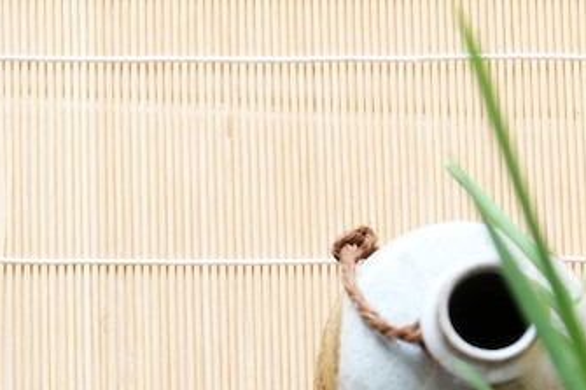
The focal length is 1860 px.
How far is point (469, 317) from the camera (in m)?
0.527
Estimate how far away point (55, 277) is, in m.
0.639
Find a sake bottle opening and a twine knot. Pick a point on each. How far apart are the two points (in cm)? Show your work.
Sake bottle opening: pixel (485, 312), depth ~ 52.7 cm
Twine knot: pixel (348, 263), depth ~ 53.5 cm
Offset in the image plane ~ 4.0 cm
Depth offset = 53.5 - 52.7 = 0.8 cm
Distance = sqrt(offset in the image plane**2 + depth offset**2) = sqrt(4.0**2 + 0.8**2) = 4.1 cm
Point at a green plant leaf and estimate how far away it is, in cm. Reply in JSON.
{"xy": [534, 224], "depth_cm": 43.5}
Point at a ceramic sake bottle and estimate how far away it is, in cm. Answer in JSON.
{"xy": [424, 383], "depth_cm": 51.2}
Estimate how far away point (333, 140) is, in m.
0.643
